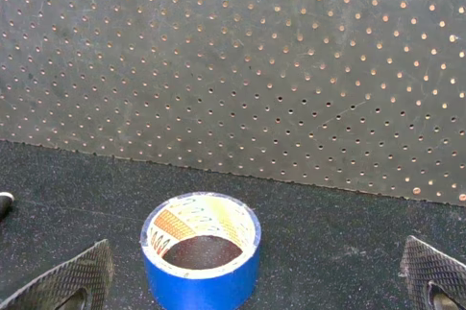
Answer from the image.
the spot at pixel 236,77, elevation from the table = 0.12 metres
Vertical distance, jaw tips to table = 0.16 metres
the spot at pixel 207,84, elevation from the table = 0.11 metres
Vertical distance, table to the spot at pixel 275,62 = 0.14 metres
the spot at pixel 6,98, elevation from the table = 0.06 metres
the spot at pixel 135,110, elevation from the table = 0.07 metres
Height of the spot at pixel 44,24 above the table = 0.16 metres
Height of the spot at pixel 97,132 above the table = 0.03 metres
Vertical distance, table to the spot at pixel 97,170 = 0.00 metres
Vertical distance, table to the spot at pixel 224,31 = 0.17 metres
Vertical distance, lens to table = 0.23 metres
